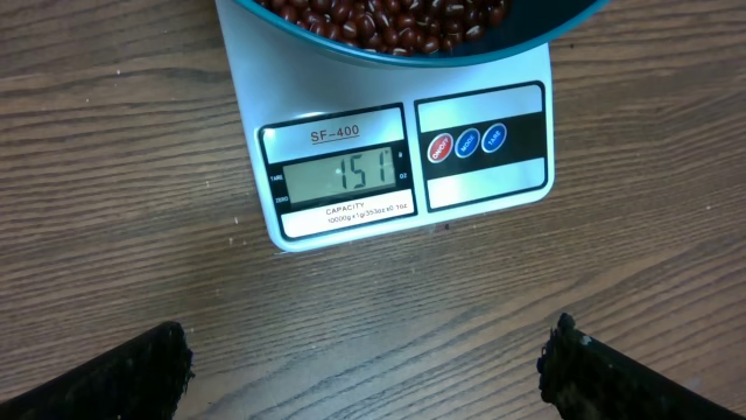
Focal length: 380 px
Q1. Checking: how far is the display at (x=353, y=173) from the white scale at (x=394, y=149)? (Unit: inches) Return JSON.
A1. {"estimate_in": 0.9}

Q2. will need to grip the display at (x=353, y=173), how wide is it
(Unit: inches) Return JSON.
A2. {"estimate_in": 0.7}

Q3. How far does the display at (x=353, y=173) extend at its longest? (Unit: inches) Return JSON.
A3. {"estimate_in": 2.0}

